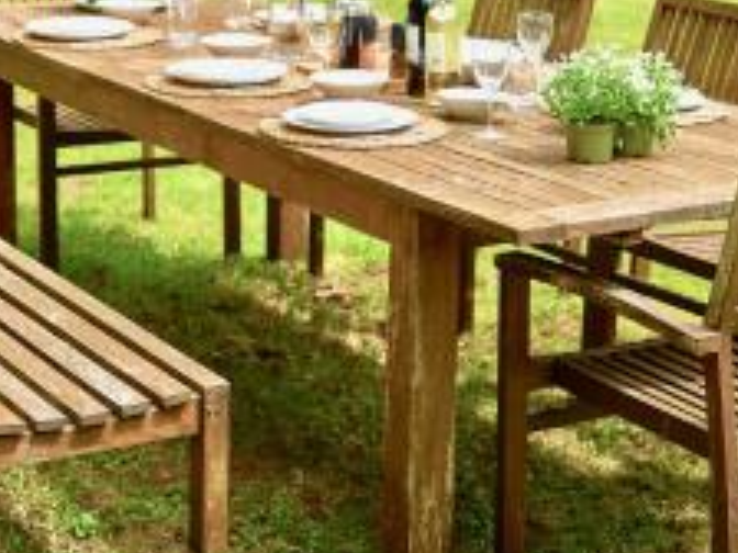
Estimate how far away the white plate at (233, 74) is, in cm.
450.8
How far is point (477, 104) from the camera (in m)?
4.176
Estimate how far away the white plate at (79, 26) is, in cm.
508.6
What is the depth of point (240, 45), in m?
4.891
